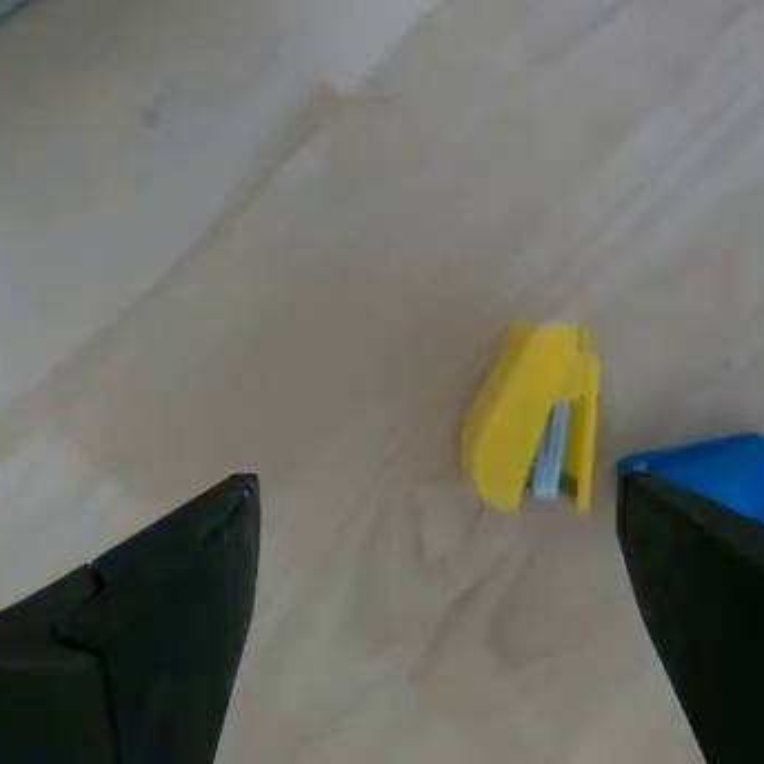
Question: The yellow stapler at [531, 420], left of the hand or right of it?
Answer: Right

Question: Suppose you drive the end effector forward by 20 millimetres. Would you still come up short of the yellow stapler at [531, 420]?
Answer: Yes

